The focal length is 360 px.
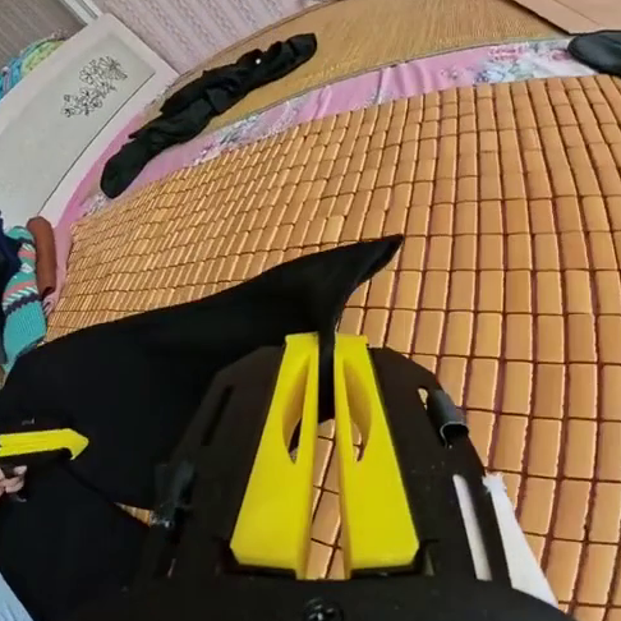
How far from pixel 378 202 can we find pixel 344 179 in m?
0.075

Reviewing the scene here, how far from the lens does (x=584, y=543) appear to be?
0.472ft

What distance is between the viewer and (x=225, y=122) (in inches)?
29.90

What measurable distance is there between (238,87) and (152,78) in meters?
0.933

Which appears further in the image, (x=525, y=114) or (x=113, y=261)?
(x=113, y=261)

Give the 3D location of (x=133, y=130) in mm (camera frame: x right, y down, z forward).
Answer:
(-712, -725, 1256)

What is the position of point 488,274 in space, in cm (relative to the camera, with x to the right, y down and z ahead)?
(14.2, -3.1, 26.6)

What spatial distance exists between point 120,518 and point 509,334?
1.400 ft

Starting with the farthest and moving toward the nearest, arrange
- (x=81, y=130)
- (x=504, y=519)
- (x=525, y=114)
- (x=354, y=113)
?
(x=81, y=130)
(x=354, y=113)
(x=525, y=114)
(x=504, y=519)

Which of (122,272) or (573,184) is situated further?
(122,272)

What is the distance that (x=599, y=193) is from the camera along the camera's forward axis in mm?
241

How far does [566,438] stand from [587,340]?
7.0 cm

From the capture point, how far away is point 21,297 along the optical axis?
2.236ft

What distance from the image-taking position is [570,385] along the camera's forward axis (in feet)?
0.640

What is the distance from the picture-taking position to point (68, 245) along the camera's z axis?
3.040ft

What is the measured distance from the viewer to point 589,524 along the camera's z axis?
148 millimetres

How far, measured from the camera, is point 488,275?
0.265 metres

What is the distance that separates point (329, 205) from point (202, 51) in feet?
4.908

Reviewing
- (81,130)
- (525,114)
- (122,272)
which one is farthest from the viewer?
(81,130)

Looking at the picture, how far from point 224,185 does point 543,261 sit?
490 mm

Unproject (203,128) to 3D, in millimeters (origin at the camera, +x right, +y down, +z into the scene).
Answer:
(-265, -450, 809)

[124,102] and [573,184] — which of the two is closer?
[573,184]

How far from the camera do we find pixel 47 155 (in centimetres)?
106.6
